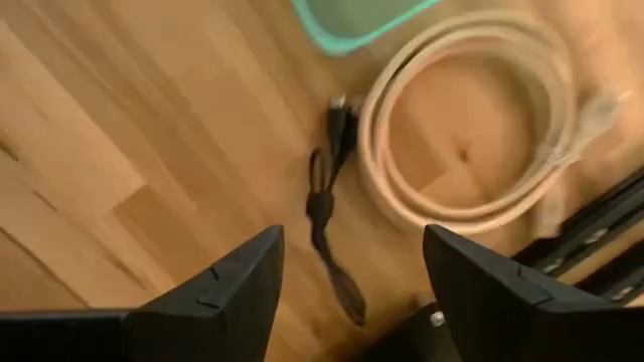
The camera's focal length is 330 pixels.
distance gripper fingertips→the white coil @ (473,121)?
153 mm
